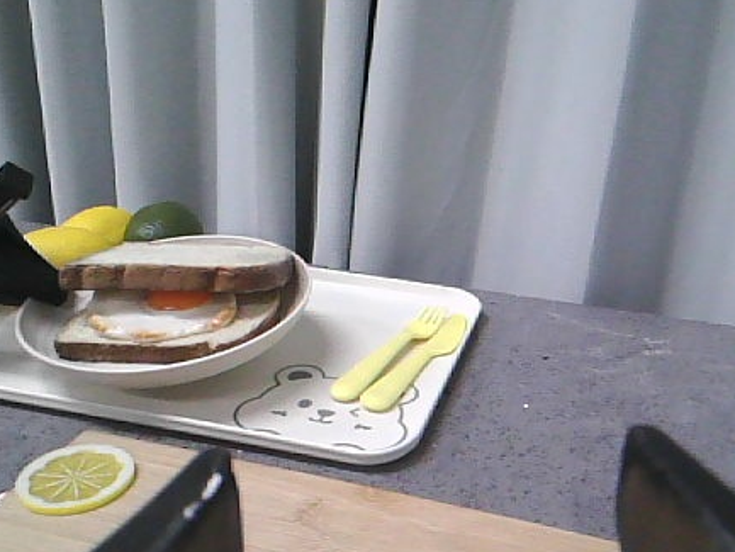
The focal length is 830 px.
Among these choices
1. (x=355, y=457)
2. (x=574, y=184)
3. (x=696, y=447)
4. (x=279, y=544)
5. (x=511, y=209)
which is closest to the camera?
(x=279, y=544)

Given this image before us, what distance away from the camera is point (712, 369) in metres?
0.630

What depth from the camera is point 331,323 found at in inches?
26.84

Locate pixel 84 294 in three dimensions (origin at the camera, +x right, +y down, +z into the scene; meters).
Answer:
(-0.201, 0.013, 0.611)

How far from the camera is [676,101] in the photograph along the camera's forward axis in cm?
69.7

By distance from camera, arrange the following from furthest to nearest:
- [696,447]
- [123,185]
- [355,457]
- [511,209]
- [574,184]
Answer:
[123,185]
[511,209]
[574,184]
[696,447]
[355,457]

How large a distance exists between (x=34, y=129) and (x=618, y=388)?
2.154 feet

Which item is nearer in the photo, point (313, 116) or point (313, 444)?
point (313, 444)

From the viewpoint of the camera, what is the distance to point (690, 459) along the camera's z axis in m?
0.100

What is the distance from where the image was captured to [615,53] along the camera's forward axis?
0.669 metres

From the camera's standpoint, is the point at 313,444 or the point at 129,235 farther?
the point at 129,235

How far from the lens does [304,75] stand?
78.0 centimetres

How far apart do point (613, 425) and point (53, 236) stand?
0.457 meters

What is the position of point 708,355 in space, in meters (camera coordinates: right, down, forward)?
(0.271, 0.063, 0.651)

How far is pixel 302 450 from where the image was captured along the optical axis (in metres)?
0.508

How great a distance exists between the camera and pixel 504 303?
738 mm

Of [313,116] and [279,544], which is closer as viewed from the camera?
[279,544]

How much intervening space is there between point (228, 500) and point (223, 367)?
0.451m

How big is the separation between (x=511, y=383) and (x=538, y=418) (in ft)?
0.167

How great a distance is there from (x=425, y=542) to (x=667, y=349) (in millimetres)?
330

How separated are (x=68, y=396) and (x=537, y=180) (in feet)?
1.411

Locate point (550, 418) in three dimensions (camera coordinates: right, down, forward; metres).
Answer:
(0.124, 0.096, 0.559)

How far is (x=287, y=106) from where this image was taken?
0.779 m
